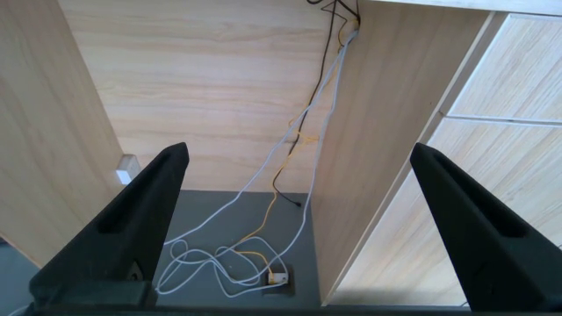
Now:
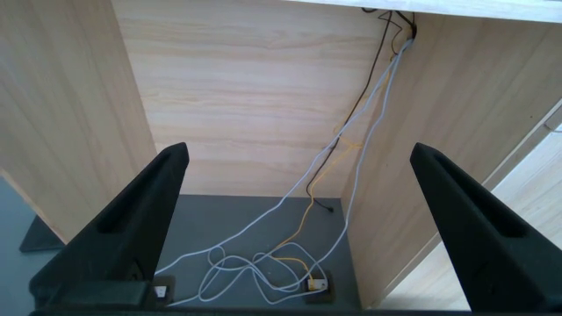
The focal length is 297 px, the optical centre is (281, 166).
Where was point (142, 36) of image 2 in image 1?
[90, 28]
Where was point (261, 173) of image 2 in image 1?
[226, 167]
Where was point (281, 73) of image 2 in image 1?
[233, 66]
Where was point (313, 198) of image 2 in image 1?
[279, 193]
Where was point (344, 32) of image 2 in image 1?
[291, 25]
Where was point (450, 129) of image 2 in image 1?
[379, 119]
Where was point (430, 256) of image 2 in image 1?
[365, 249]
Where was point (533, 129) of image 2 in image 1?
[431, 116]
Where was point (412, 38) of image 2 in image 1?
[357, 29]
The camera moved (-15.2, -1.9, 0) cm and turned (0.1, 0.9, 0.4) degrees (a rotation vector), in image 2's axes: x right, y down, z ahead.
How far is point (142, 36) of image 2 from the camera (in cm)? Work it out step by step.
In image 1: (90, 28)
Lens distortion: small
Corrected for the turn = (90, 28) rotated by (-0.1, -0.9, -0.4) degrees = (83, 29)
Disparity in x = 83 - 142 = -59 px
Pixels from centre = 83 - 281 = -198 px
Depth = (focal length * move right - pixels from centre * move ahead) / disparity = (297 * (-15.2) - (-198) * 0) / (-59) = (-4514.4 - 0) / (-59) = -4514.4 / (-59) = 76.5 cm
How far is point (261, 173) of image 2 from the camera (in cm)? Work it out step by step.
In image 1: (226, 167)
Lens distortion: small
Corrected for the turn = (226, 167) rotated by (-0.1, -0.9, -0.4) degrees = (221, 168)
Disparity in x = 221 - 261 = -40 px
Pixels from centre = 221 - 281 = -60 px
Depth = (focal length * move right - pixels from centre * move ahead) / disparity = (297 * (-15.2) - (-60) * 0) / (-40) = (-4514.4 - 0) / (-40) = -4514.4 / (-40) = 112.9 cm
